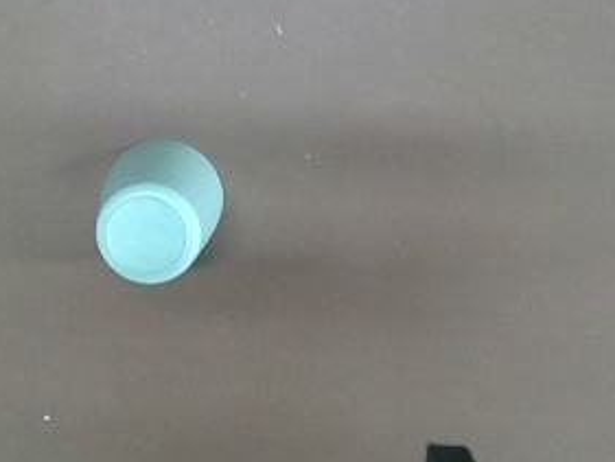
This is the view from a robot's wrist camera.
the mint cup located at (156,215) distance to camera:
18 inches
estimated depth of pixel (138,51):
20 inches
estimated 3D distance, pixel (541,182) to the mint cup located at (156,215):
10 inches
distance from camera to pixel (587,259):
22 inches
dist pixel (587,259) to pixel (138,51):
12 inches
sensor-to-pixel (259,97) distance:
20 inches
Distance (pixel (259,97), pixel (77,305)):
7 inches
